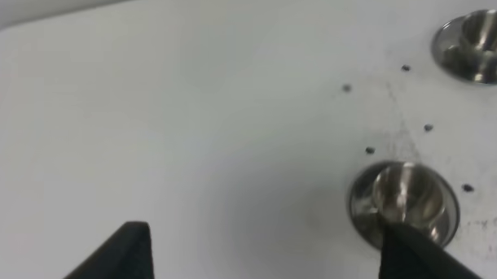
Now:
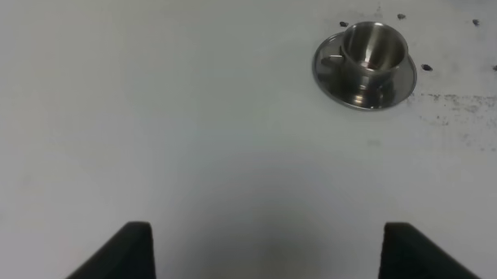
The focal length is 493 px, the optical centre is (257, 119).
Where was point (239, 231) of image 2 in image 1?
out of view
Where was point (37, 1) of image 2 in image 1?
[68, 194]
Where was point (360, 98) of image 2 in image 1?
hidden
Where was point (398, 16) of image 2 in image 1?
[425, 128]
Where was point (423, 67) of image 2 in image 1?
[463, 188]
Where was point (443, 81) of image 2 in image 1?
[488, 202]
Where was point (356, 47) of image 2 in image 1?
[390, 191]
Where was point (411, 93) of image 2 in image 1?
[458, 227]
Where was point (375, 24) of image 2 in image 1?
[404, 165]
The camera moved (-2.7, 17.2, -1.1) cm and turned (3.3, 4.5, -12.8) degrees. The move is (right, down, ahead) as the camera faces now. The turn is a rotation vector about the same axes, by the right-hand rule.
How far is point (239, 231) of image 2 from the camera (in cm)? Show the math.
In image 1: out of view, so can't triangulate
Estimated depth ≈ 37.0 cm
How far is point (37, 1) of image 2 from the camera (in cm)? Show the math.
In image 1: (68, 194)
Lens distortion: small
Without the rotation = (68, 194) rotated by (-3.3, -4.5, 12.8) degrees = (5, 176)
Disparity in y = 176 − 1 = 175 px
Pixels from centre = 176 − 119 = 57 px
Depth = (focal length × move down − pixels from centre × move ahead) ÷ disparity = (493 × 17.2 − 57 × (-1.1)) ÷ 175 = (8479.6 − (-62.7)) ÷ 175 = 8542.3 ÷ 175 = 48.8 cm
